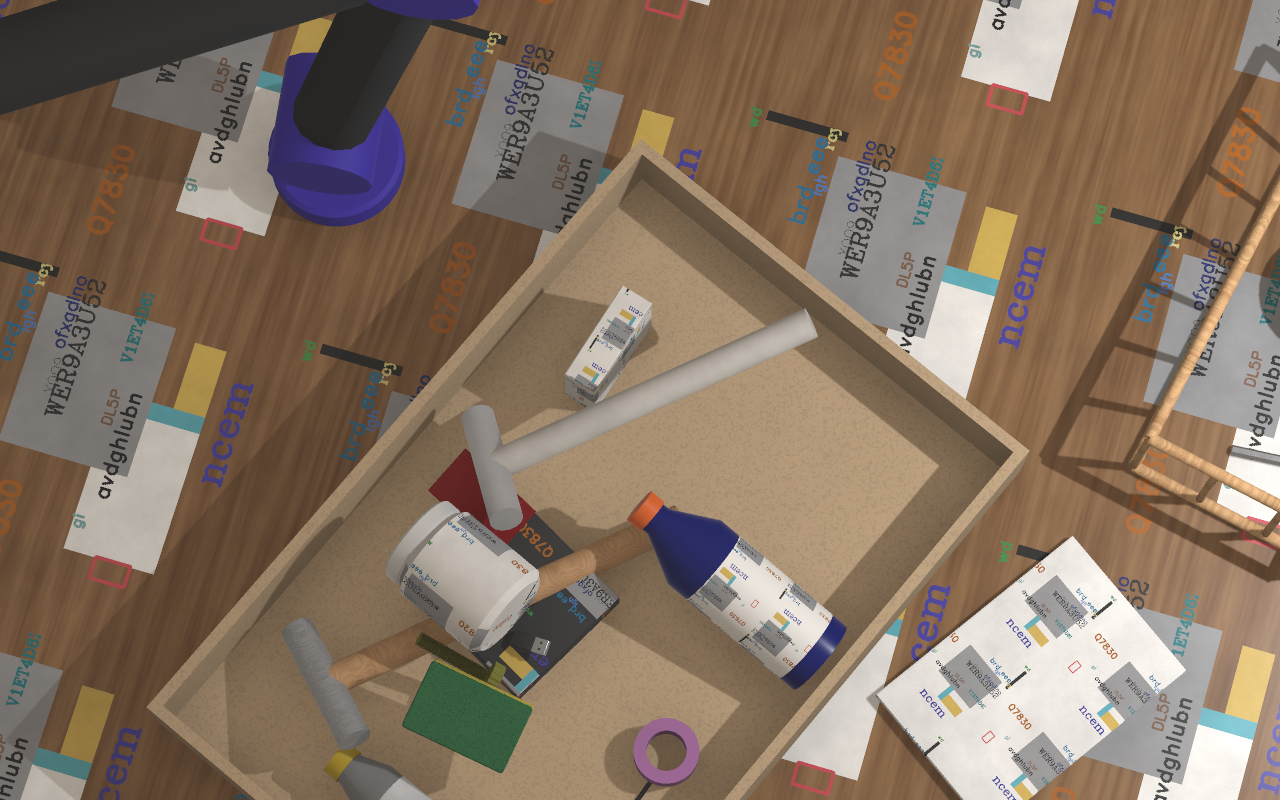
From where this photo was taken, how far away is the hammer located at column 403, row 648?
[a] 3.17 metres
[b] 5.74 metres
a
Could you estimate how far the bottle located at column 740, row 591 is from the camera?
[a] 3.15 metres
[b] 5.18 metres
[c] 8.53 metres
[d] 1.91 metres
a
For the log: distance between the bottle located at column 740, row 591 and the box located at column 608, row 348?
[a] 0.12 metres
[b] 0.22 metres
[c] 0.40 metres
b
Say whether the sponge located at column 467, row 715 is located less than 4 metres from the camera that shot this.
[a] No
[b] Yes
b
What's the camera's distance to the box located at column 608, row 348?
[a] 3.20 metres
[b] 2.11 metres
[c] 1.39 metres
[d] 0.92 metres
a
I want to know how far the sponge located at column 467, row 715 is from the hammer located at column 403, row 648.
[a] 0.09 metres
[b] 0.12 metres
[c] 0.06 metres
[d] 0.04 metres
a
